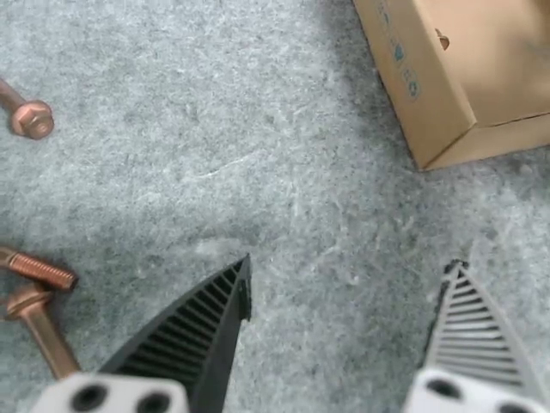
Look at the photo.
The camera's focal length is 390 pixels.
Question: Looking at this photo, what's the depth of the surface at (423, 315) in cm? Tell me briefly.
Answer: Roughly 19.3 centimetres from the viewpoint.

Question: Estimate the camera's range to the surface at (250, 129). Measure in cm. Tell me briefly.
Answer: 21.7 centimetres or so.

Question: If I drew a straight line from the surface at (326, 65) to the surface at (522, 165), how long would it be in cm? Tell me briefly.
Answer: Close to 12.9 centimetres.

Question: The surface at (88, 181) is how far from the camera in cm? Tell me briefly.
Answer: It's about 19.8 centimetres away.

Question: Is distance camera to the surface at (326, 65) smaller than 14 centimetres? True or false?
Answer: False.

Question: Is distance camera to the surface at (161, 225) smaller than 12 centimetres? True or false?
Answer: False.

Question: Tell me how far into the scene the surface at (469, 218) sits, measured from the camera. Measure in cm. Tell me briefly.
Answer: Approximately 21.3 centimetres.

